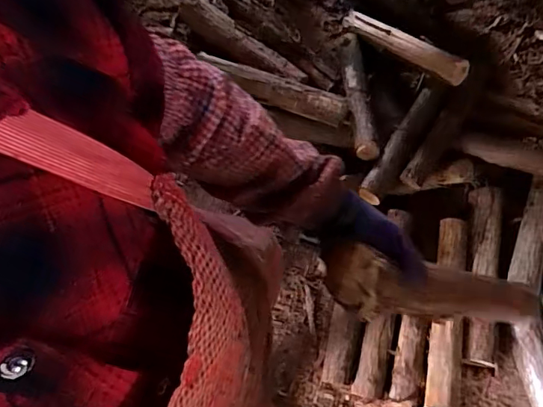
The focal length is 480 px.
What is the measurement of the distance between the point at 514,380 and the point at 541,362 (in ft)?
0.321

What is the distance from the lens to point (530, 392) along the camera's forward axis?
4.060 ft

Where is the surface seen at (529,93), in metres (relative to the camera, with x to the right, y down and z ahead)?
(0.896, -0.382, 1.592)

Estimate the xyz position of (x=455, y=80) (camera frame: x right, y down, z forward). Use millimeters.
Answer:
(540, -362, 1357)

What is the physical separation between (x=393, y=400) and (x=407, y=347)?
13.6 cm

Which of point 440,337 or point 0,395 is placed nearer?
point 0,395

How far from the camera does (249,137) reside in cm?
44.3

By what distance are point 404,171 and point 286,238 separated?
1.317 feet

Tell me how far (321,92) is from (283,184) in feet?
3.326

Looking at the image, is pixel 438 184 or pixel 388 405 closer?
pixel 388 405

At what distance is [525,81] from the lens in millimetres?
1601

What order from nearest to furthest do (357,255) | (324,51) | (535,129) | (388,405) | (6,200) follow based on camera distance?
1. (6,200)
2. (357,255)
3. (388,405)
4. (535,129)
5. (324,51)

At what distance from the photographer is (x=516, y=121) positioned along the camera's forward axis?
1.401 m

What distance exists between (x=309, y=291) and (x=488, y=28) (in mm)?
1148

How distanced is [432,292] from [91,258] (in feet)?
1.399

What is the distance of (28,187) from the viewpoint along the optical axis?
20.8 cm

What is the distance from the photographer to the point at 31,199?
0.686 feet

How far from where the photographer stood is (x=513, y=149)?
4.450 ft

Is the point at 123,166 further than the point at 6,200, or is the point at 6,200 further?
the point at 123,166

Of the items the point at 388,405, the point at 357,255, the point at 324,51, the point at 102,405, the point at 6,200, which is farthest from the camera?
the point at 324,51

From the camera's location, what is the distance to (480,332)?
1233mm

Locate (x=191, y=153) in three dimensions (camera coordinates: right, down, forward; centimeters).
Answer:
(-6.9, -4.4, 42.6)

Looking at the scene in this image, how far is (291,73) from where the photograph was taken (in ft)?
5.015
